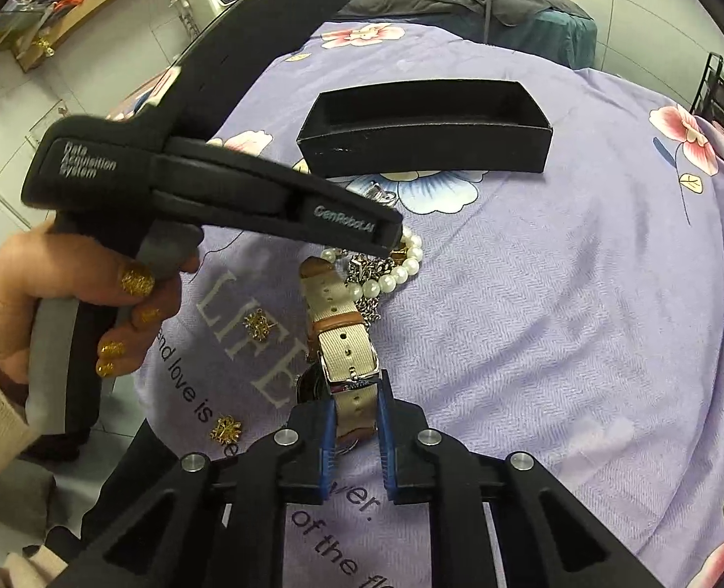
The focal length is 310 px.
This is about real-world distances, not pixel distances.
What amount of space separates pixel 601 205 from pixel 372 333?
0.643ft

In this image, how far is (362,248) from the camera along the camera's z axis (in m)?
0.10

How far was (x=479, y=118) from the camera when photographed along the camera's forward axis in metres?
0.25

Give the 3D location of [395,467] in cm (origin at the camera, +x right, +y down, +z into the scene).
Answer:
(0.9, 4.4, 6.7)

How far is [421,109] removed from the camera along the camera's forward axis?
0.26m

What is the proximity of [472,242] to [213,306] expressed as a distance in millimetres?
175

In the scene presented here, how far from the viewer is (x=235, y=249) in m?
0.21

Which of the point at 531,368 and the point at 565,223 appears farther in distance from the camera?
the point at 565,223

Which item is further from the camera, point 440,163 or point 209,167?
point 440,163

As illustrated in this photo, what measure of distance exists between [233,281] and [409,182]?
0.15 meters

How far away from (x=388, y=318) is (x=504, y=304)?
0.06m

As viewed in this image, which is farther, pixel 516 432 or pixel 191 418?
pixel 191 418

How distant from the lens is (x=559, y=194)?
18.4 centimetres

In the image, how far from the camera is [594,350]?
124mm

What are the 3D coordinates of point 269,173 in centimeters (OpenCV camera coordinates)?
(-2.3, -3.1, 7.1)

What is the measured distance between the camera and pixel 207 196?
0.218 ft

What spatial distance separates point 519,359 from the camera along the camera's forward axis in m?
0.13

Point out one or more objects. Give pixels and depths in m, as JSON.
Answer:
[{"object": "beige watch strap", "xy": [343, 357], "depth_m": 0.108}]
